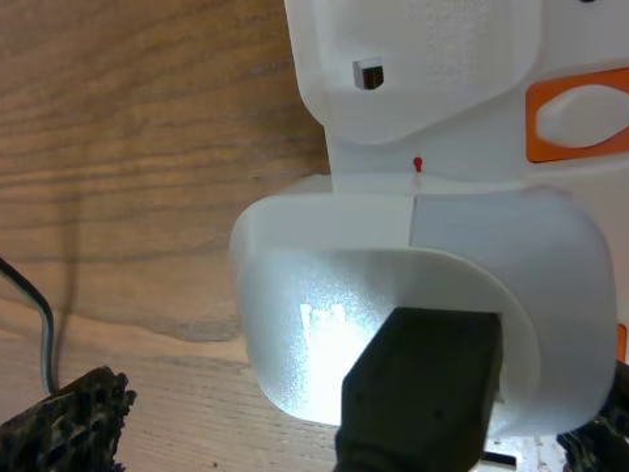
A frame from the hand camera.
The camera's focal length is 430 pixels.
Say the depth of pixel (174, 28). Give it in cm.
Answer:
13.2 cm
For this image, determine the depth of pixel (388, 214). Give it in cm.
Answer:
6.9 cm
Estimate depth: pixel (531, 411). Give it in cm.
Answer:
6.6 cm
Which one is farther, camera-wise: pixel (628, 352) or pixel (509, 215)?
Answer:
pixel (628, 352)
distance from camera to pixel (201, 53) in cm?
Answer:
13.2 cm
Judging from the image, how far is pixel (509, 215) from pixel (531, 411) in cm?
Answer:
3.1 cm
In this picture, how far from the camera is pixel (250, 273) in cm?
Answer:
8.0 cm
